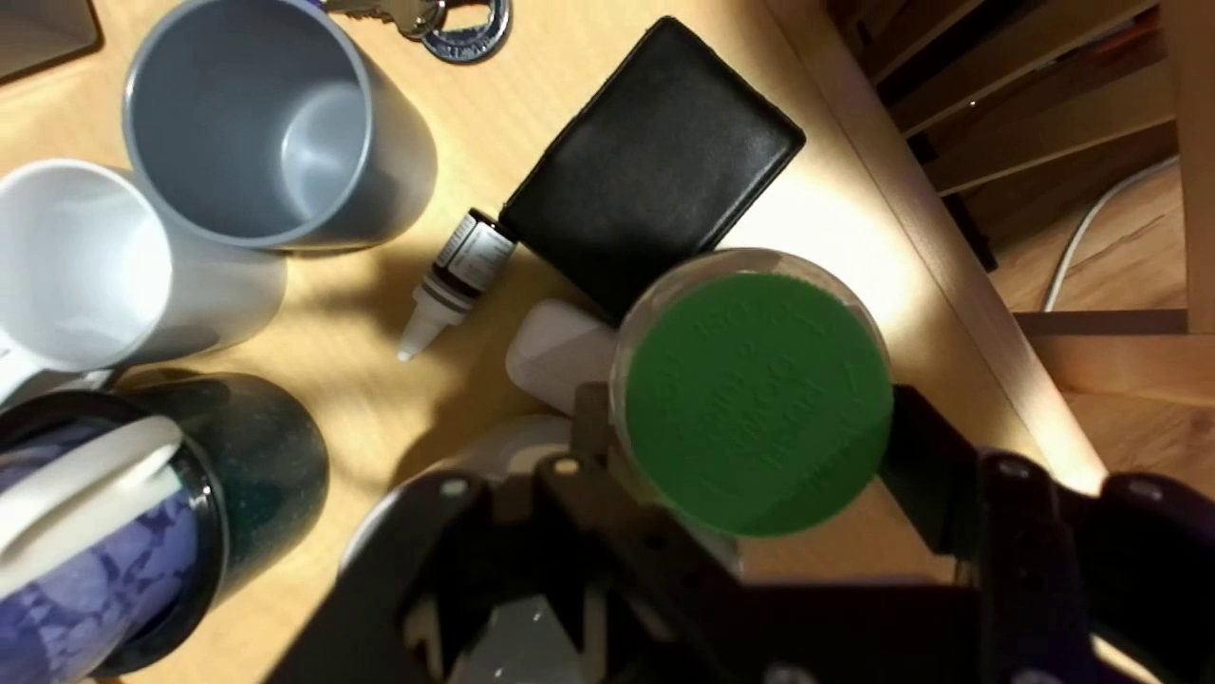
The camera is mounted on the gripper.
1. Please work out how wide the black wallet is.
~0.108 m
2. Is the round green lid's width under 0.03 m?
nope
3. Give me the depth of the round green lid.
~0.157 m
